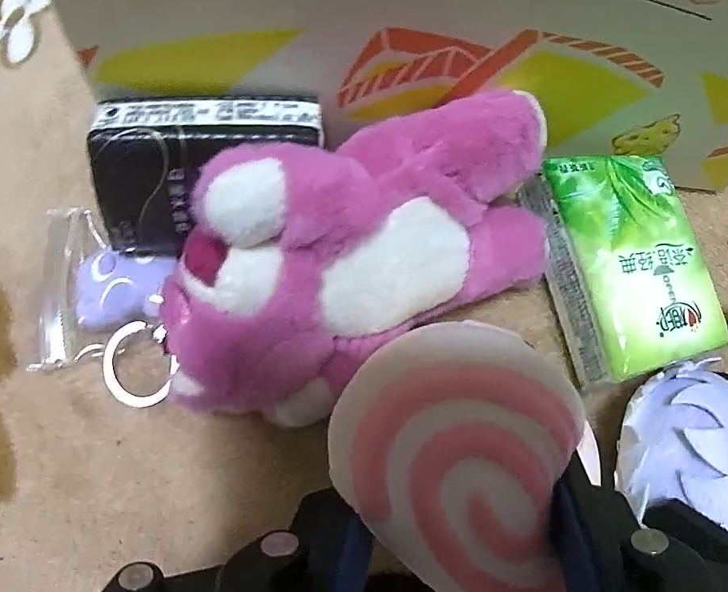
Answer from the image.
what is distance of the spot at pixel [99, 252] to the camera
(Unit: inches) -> 5.9
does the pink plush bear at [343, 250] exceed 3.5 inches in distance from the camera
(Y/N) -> Y
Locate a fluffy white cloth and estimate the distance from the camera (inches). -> no fluffy white cloth in this image
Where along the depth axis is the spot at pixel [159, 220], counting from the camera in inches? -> 5.3
